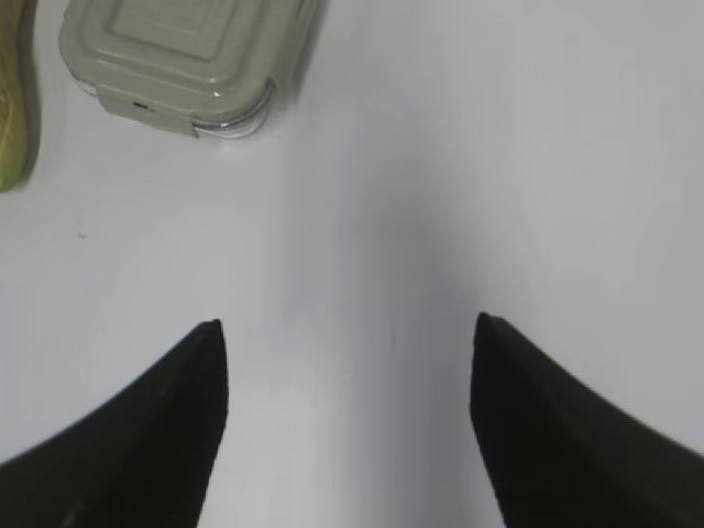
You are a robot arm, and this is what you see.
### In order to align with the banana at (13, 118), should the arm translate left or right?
Easy: left.

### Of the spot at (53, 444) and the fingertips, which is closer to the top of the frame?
The fingertips are closer to the top edge than the spot at (53, 444).

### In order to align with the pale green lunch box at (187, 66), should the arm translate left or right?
Easy: left.

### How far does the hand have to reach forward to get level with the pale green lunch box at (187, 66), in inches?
That'd be 6.8 in.

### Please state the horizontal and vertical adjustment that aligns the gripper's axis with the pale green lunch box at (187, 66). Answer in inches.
The gripper should go 2.9 in to the left and 1.7 in up.

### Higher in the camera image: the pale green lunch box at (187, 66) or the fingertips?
The pale green lunch box at (187, 66) is higher in the camera image.

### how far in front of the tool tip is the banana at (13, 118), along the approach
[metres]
Something like 0.193 m.

